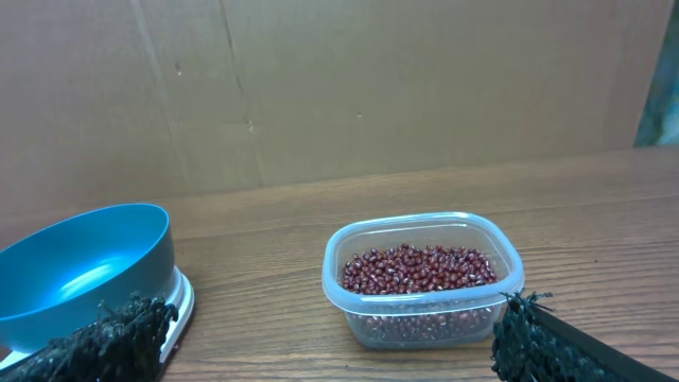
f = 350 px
- What about the bowl at pixel (444, 318), within 100mm of the jaw tips? (Y/N)
= N
